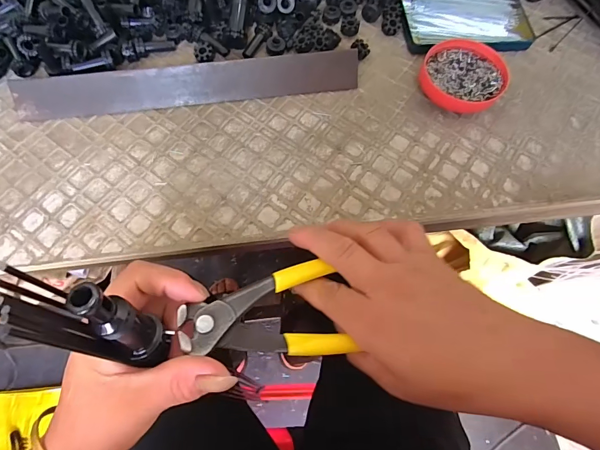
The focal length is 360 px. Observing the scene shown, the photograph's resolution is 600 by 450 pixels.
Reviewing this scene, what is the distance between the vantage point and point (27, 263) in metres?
0.27

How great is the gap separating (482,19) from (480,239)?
0.34 m

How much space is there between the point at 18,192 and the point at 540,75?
0.52 meters

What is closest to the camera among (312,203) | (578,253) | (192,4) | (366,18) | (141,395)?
(141,395)

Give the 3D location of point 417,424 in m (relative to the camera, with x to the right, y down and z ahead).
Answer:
(0.116, 0.199, 0.373)

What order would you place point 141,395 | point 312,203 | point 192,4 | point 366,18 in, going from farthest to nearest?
point 366,18 > point 192,4 > point 312,203 > point 141,395

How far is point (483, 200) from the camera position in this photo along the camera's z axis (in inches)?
12.82

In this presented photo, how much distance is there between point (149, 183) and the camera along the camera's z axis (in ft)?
1.01

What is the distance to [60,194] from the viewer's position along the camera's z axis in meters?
0.30

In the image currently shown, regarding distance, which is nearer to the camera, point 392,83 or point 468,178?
point 468,178

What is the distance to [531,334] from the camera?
0.21 m

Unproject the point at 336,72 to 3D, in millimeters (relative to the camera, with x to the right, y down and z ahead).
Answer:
(34, -148, 353)

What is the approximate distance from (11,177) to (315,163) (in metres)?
0.27

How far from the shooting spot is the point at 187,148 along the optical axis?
0.32 metres

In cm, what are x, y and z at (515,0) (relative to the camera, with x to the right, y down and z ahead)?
(24.2, -25.5, 42.2)

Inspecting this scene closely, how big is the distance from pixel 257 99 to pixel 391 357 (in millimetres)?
264

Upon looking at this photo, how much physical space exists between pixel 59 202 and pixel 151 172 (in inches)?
3.12

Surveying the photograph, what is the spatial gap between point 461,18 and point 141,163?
14.94 inches

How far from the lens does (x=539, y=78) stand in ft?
1.28

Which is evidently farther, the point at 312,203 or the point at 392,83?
the point at 392,83

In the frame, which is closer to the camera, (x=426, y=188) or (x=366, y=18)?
(x=426, y=188)

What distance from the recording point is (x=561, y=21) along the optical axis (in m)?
0.42

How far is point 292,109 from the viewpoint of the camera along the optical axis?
1.141 feet
